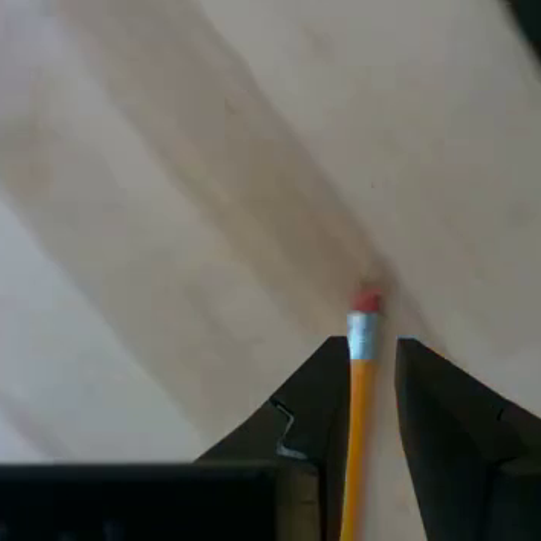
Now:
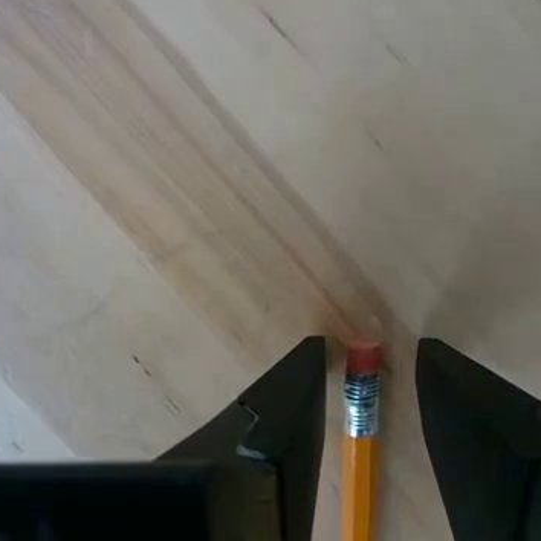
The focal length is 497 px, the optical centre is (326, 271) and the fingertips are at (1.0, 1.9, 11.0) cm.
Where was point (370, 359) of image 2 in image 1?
[368, 304]
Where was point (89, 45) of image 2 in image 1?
[169, 43]
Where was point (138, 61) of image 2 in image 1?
[206, 60]
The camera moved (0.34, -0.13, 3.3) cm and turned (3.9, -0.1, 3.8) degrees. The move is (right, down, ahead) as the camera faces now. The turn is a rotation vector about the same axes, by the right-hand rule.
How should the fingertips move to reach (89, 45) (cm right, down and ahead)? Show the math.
Match in image 1: (169, 43)
Lens distortion: small
With the camera's turn undone = (169, 43) rotated by (-3.9, 0.1, -3.8) degrees = (161, 93)
Parallax in x = 161 - 89 = 72 px
Pixels from centre = 161 - 326 = -165 px
Depth = (focal length × move right - pixels from centre × move ahead) / parallax = (497 × 0.34 - (-165) × 3.3) / 72 = (168.98 - (-544.5)) / 72 = 713.48 / 72 = 9.9 cm
Right of the camera = (x - centre x) × depth / focal length = (89 - 326) × 9.9 / 497 = -4.7 cm
Down from the camera = (y - centre y) × depth / focal length = (45 - 271) × 9.9 / 497 = -4.5 cm
From the fingertips = (right, down, depth) - fingertips = (-4.7, -4.5, 9.9) - (1.0, 1.9, 11.0) = (-5.7, -6.4, -1.1) cm
Is that point where the fingertips would close? no
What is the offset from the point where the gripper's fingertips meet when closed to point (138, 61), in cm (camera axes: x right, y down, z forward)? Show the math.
Match in image 1: (206, 60)
Lens distortion: small
With the camera's turn undone = (206, 60) rotated by (-3.9, 0.1, -3.8) degrees = (198, 107)
Parallax in x = 198 - 138 = 60 px
Pixels from centre = 198 - 326 = -128 px
Depth = (focal length × move right - pixels from centre × move ahead) / parallax = (497 × 0.34 - (-128) × 3.3) / 60 = (168.98 - (-422.4)) / 60 = 591.38 / 60 = 9.9 cm
Right of the camera = (x - centre x) × depth / focal length = (138 - 326) × 9.9 / 497 = -3.7 cm
Down from the camera = (y - centre y) × depth / focal length = (61 - 271) × 9.9 / 497 = -4.2 cm
From the fingertips = (right, down, depth) - fingertips = (-3.7, -4.2, 9.9) - (1.0, 1.9, 11.0) = (-4.7, -6.1, -1.1) cm
Is that point where the fingertips would close? no
